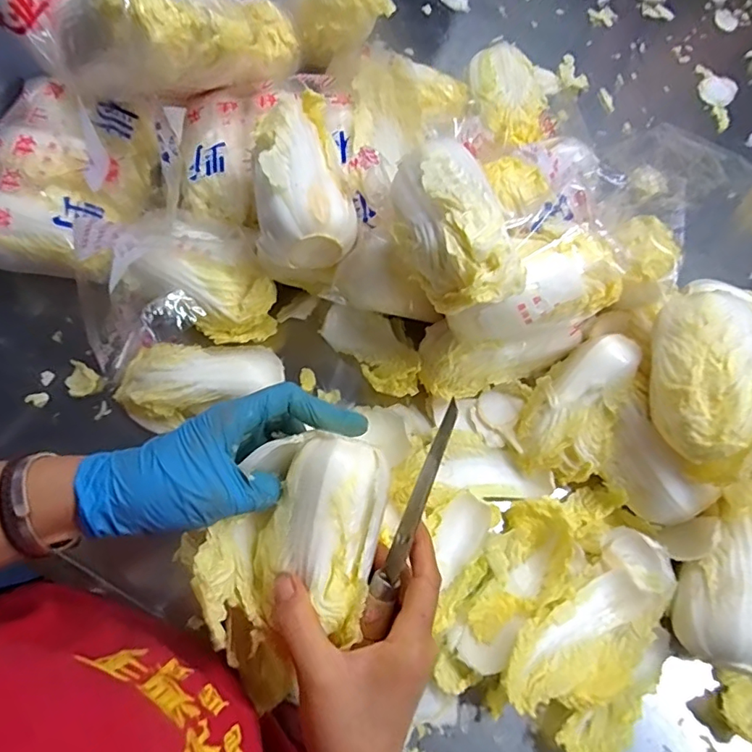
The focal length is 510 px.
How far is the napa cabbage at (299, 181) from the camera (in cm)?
40.6
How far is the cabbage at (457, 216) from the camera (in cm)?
32.7
